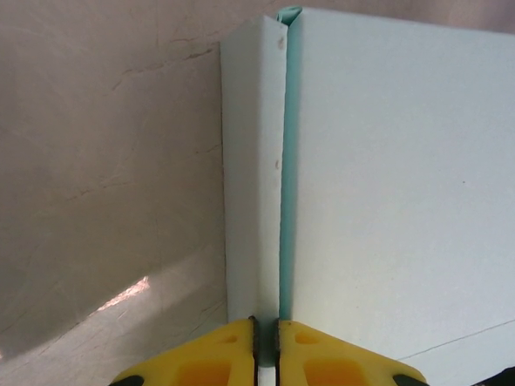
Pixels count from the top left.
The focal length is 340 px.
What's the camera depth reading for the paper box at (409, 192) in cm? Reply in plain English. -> That's 10.2 centimeters.
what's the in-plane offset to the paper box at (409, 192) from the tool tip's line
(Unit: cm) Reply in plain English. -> 4.3 centimeters to the right and 3.2 centimeters up should do it.
